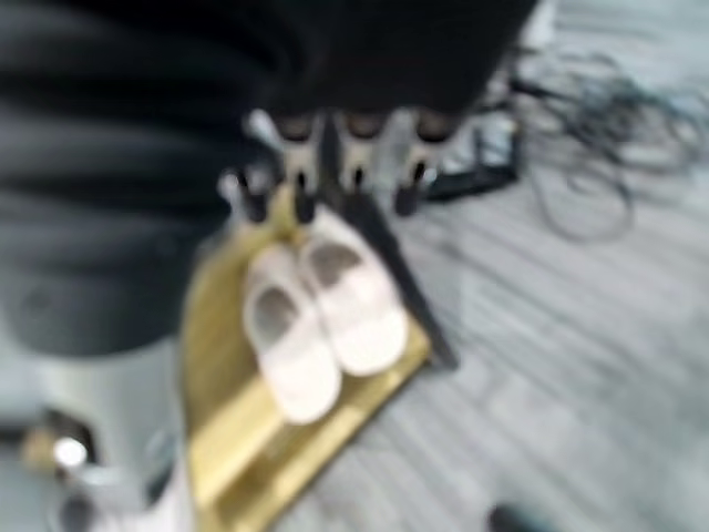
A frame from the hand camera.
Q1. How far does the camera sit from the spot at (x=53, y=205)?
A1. Looks like 68 mm.

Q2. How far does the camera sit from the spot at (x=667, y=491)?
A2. Looks like 474 mm.

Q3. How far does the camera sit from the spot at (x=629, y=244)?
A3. Looks like 633 mm.

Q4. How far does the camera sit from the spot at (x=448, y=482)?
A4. Looks like 583 mm.

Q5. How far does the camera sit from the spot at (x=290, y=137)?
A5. Looks like 126 mm.

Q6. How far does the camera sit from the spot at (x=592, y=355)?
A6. Looks like 597 mm.

